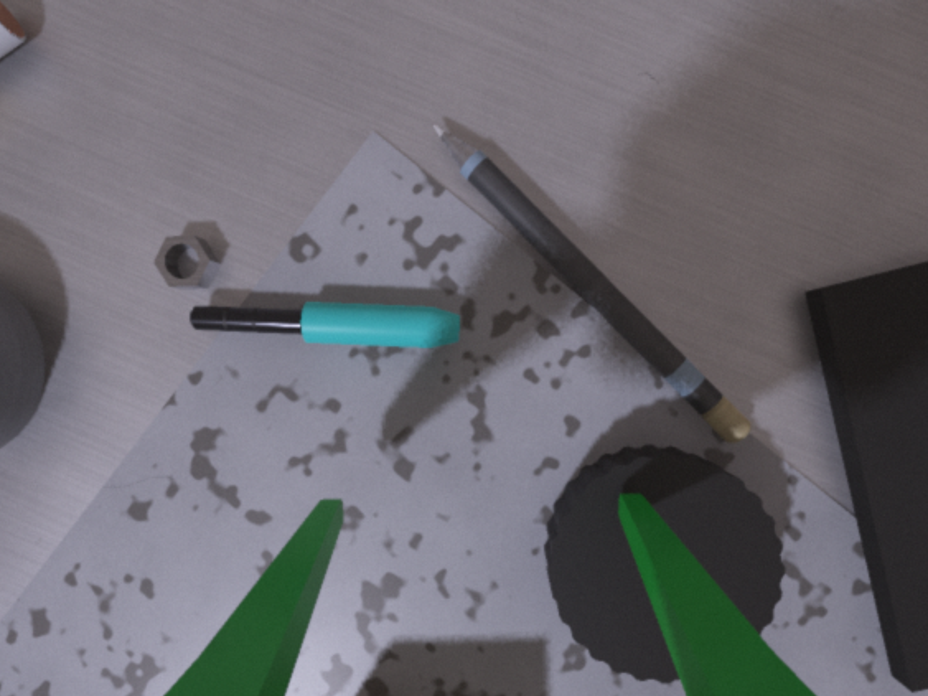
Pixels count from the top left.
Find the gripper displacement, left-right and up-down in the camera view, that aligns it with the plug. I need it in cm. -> Move 3.5 cm left and 3.7 cm up.
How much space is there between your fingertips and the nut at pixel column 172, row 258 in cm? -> The nut at pixel column 172, row 258 is 10.4 cm away.
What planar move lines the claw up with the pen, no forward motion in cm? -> That's 2.9 cm right and 4.5 cm up.
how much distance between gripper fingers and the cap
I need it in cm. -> approx 3.4 cm
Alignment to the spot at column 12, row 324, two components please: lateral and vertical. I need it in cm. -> It needs 12.1 cm left and 3.6 cm up.
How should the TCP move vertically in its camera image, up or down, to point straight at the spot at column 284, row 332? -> Up, toward the spot at column 284, row 332.
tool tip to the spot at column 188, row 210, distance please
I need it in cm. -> 11.0 cm.
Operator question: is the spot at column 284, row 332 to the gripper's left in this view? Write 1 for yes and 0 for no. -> 1
